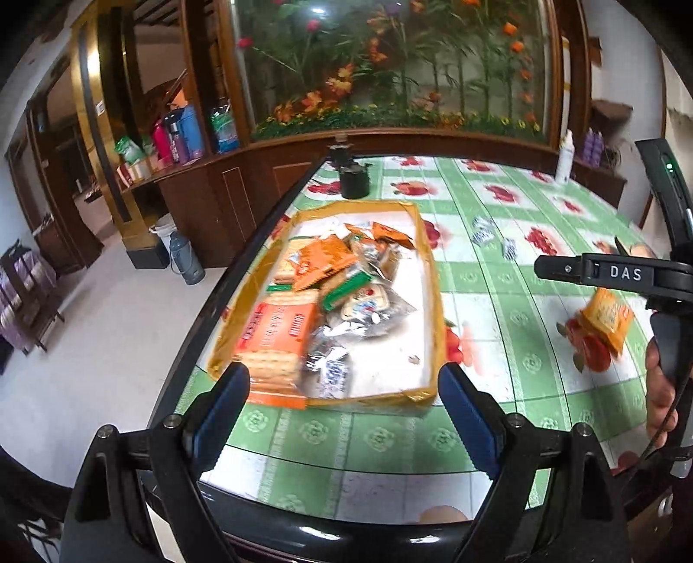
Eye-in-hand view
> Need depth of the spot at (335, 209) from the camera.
15.4in
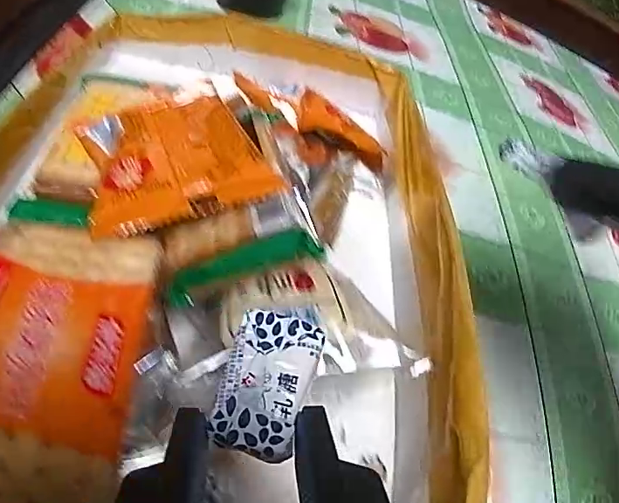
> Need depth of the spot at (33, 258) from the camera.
5.7in
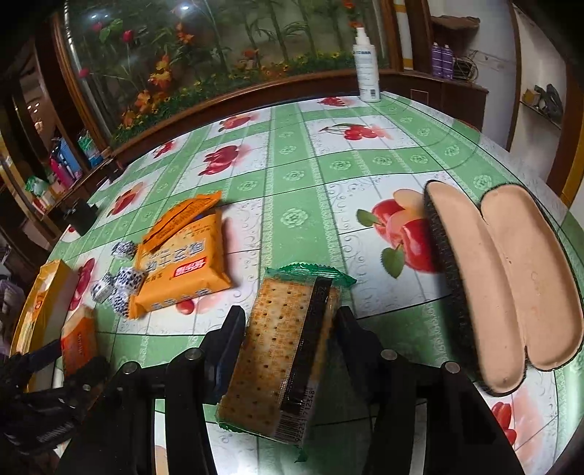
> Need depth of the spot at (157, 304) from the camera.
5.9in
